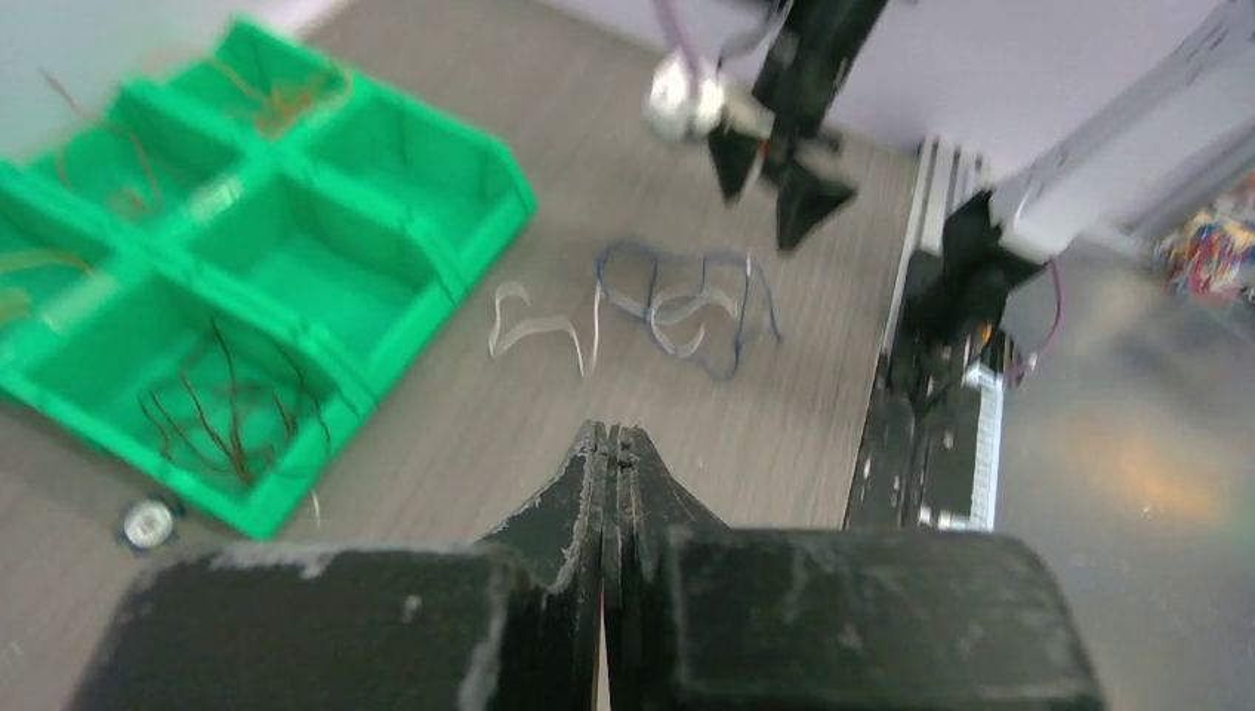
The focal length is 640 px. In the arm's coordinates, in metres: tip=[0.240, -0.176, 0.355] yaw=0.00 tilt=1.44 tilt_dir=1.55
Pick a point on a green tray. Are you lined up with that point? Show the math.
Green tray: at (246, 292)
Spot straight below the gripper: (541, 649)
Offset right in the picture ≈ -0.226 m
Offset up in the picture ≈ 0.214 m
Picture right, in the arm's axes = (cos(yaw), sin(yaw)) = (cos(0.00), sin(0.00)) = (1.000, 0.000)
Picture up, in the arm's axes = (-sin(yaw), cos(yaw)) = (0.000, 1.000)
Move = offset right × picture right + offset up × picture up = -0.226 × (1.000, 0.000) + 0.214 × (0.000, 1.000) = (-0.226, 0.214) m
New position = tip + move = (0.240, -0.176) + (-0.226, 0.214) = (0.014, 0.038) m
Distance to move = √((-0.226)² + 0.214²) = 0.311 m
Lined up (within 0.02 m)? 0.311 ≥ 0.02, so no
